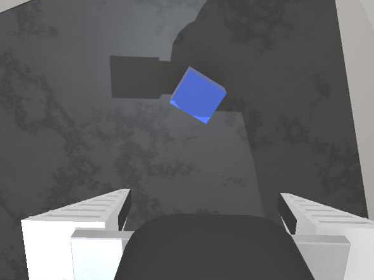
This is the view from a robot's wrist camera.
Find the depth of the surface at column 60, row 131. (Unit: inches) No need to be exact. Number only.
17
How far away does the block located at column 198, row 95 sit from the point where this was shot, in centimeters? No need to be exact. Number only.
37
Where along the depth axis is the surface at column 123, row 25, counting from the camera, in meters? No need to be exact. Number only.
0.36
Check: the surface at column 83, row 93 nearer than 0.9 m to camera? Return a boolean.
true
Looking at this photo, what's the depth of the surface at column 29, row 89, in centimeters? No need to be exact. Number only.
40
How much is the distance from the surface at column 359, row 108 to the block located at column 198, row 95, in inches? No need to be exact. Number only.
38
